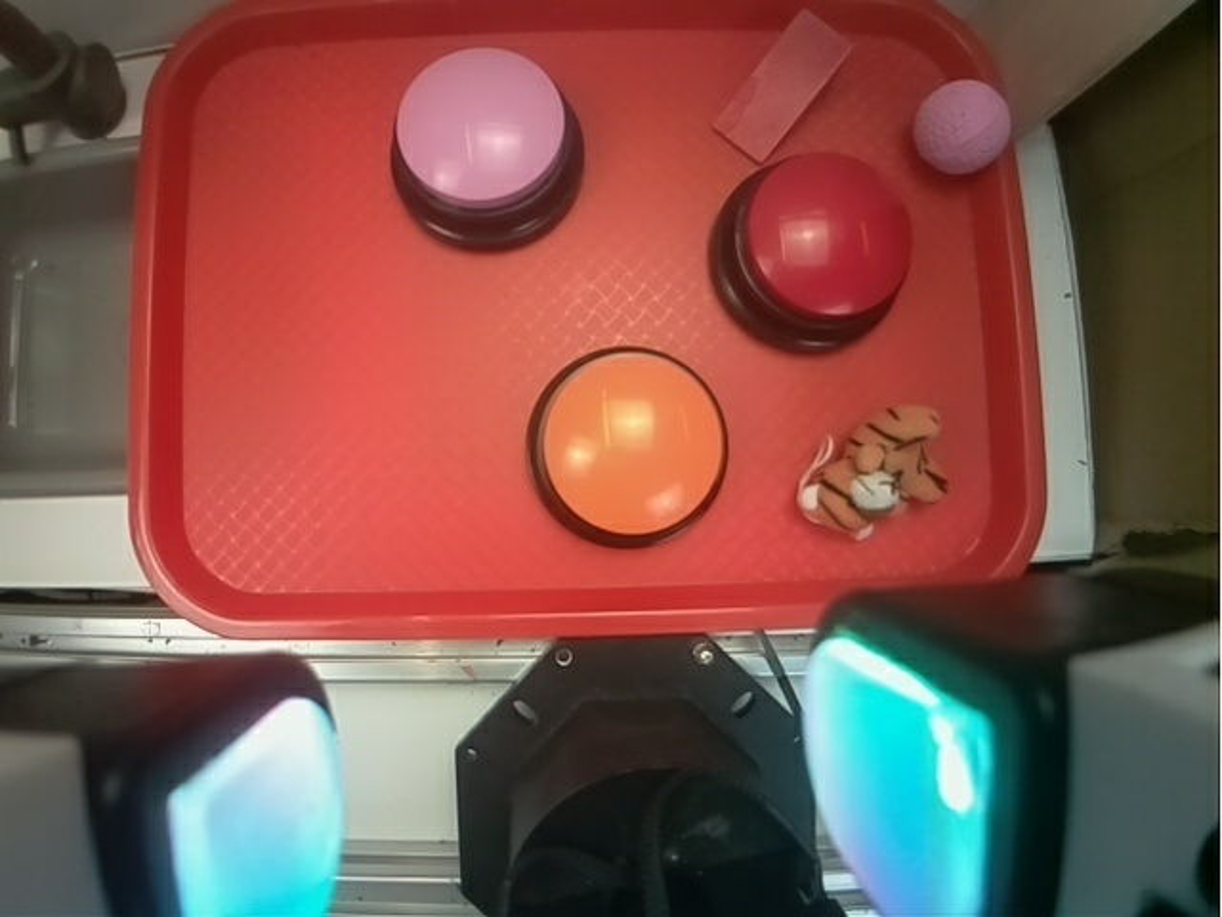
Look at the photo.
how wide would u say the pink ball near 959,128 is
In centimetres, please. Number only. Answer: 4.3
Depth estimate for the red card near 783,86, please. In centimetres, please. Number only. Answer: 28.6
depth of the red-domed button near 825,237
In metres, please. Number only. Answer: 0.258
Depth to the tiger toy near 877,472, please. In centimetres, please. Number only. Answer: 25.9
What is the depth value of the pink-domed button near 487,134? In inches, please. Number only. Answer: 10.3
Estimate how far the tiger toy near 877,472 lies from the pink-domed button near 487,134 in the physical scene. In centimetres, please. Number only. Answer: 21.6
